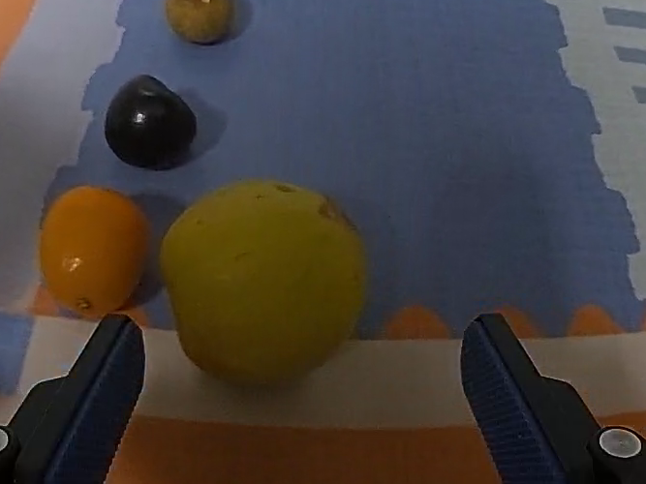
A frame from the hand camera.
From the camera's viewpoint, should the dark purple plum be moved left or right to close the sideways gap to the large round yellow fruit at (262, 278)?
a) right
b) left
a)
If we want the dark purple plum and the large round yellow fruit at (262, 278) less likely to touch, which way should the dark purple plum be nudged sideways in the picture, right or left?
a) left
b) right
a)
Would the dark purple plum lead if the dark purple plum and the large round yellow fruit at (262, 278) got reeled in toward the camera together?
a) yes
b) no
b)
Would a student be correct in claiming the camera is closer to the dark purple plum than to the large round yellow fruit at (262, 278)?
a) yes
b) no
b)
